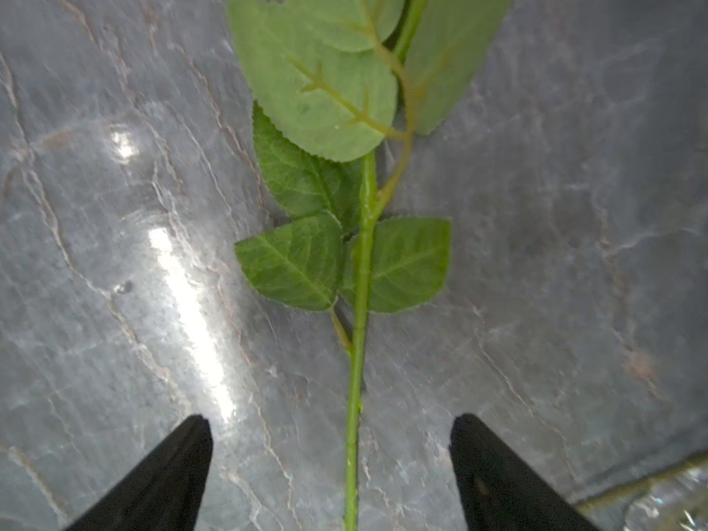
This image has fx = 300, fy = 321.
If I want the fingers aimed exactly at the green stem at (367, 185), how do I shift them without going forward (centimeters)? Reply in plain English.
Move 1.5 centimeters to the right and 6.4 centimeters up.
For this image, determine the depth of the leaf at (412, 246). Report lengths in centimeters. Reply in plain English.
The camera is 11.0 centimeters from the leaf at (412, 246).
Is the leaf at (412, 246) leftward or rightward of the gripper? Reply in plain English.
From what I can see, right.
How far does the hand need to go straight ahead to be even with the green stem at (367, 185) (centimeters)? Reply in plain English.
Approximately 4.0 centimeters.
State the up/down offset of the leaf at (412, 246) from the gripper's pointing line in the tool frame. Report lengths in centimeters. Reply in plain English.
That's 4.3 centimeters up, gripper frame.
